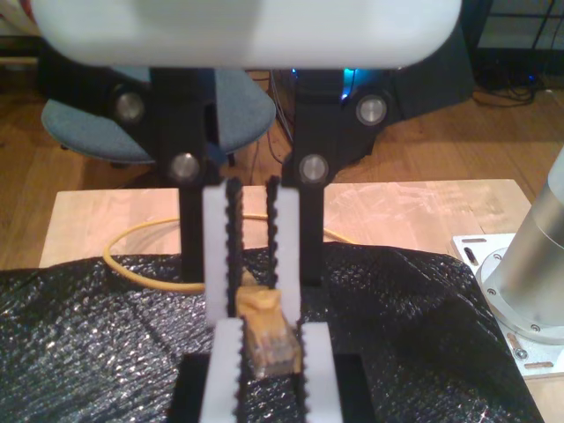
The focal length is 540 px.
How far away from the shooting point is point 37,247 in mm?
1556

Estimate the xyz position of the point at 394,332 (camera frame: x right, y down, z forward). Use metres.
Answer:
(0.089, 0.094, 0.432)

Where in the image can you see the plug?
[269,344]

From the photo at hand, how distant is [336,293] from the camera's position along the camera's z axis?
45.4 cm

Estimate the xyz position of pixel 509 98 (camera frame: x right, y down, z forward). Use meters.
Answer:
(0.986, -0.509, 2.357)

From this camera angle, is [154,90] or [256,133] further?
[256,133]

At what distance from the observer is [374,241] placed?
2.011ft

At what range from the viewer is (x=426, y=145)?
6.767 ft

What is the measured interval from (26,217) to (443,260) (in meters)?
1.46

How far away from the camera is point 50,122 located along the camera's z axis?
1118 millimetres

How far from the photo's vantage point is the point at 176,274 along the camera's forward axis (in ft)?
1.49

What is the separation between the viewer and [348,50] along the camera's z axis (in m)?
0.10

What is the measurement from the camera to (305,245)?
0.454ft

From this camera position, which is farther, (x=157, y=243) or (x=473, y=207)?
(x=473, y=207)

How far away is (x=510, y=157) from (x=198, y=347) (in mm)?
1917

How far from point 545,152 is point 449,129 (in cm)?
36.9

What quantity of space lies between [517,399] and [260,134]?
882 millimetres

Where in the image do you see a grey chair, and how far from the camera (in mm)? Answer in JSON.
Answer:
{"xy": [87, 124], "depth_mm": 1128}

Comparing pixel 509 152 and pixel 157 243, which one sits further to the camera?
pixel 509 152
